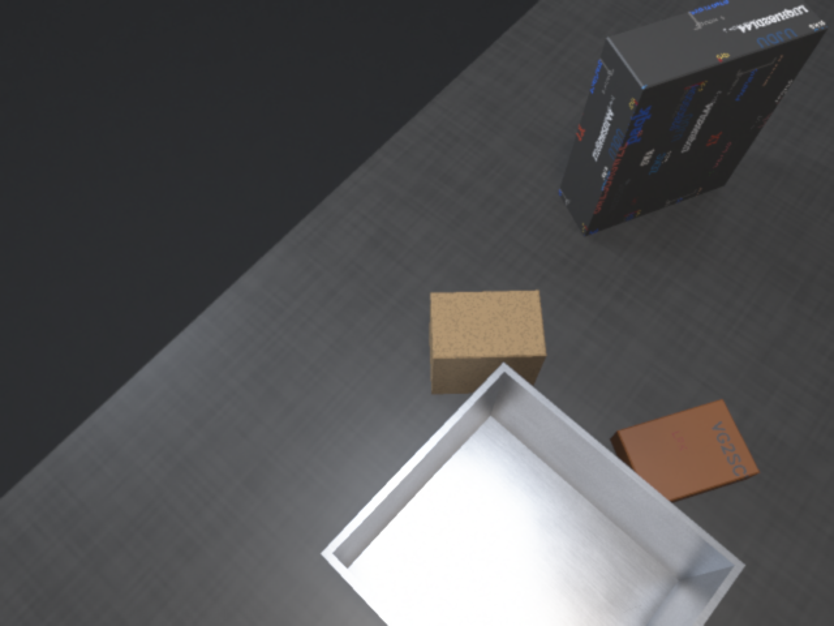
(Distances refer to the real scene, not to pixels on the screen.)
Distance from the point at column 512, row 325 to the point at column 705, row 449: 13.4 centimeters
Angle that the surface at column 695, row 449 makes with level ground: 0°
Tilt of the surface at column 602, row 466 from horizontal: 90°
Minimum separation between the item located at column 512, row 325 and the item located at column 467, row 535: 1.1 centimeters
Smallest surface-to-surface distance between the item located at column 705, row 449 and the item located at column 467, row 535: 1.3 centimeters
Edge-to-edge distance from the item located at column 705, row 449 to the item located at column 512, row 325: 5.5 centimeters
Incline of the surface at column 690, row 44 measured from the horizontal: 0°
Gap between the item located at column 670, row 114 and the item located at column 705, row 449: 13.8 centimeters
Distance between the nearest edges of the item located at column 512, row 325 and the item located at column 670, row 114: 8.6 centimeters
